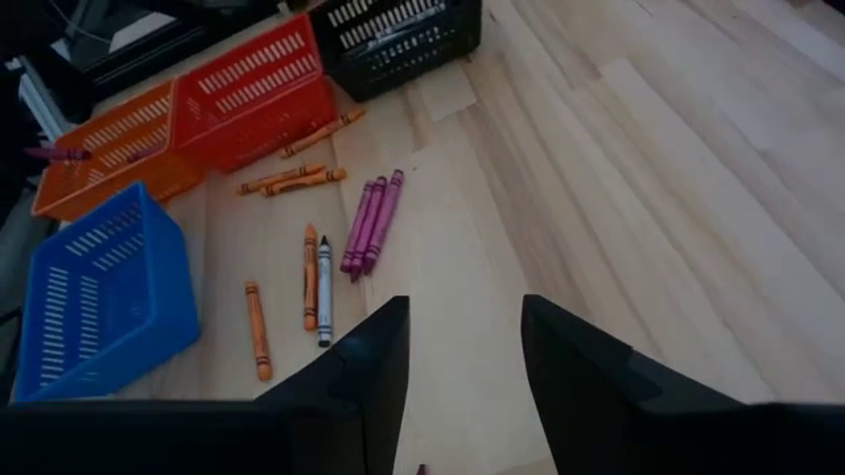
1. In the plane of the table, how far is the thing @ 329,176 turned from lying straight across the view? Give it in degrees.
2°.
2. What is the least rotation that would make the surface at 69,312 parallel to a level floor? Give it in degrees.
80°.
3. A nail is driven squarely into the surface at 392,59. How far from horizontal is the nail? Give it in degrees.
7°.
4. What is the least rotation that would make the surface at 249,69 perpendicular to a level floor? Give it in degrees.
12°.
